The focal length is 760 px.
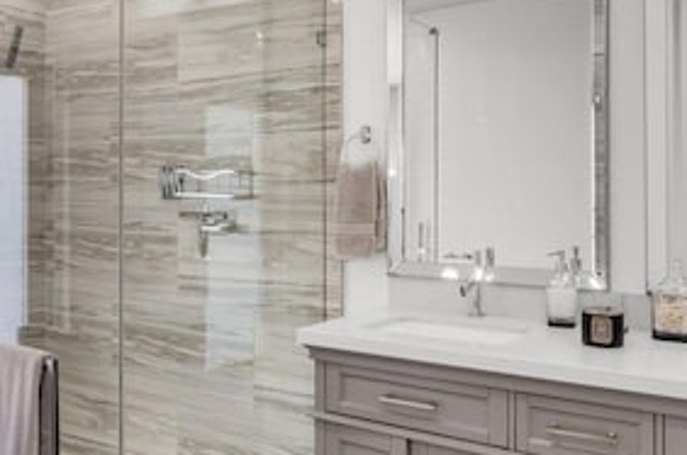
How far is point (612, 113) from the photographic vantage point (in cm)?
229

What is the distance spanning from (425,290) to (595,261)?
1.93 ft

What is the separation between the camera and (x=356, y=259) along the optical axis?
278cm

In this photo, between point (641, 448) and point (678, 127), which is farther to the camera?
point (678, 127)

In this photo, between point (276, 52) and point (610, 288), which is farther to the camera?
point (276, 52)

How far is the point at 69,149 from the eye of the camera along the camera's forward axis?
230 cm

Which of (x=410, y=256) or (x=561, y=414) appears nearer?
(x=561, y=414)

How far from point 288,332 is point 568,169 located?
119 centimetres

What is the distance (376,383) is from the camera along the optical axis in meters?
2.11

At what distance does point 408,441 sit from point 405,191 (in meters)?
0.93

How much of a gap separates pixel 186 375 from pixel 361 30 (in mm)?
1377

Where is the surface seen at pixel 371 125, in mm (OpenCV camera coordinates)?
(98, -370, 2734)

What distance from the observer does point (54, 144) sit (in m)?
2.33

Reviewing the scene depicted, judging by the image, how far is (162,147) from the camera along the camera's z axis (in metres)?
2.39

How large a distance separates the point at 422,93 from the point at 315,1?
58cm

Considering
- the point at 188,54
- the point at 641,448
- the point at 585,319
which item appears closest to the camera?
the point at 641,448

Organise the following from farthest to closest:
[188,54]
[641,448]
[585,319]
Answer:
[188,54] → [585,319] → [641,448]

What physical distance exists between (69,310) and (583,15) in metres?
1.80

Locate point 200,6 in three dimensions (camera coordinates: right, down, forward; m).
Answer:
(-0.49, -0.75, 2.55)

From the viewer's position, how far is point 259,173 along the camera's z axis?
108 inches

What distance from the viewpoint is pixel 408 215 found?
2.67 m

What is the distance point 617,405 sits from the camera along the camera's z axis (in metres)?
1.77

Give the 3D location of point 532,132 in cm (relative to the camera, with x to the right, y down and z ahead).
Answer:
(59, -30, 242)
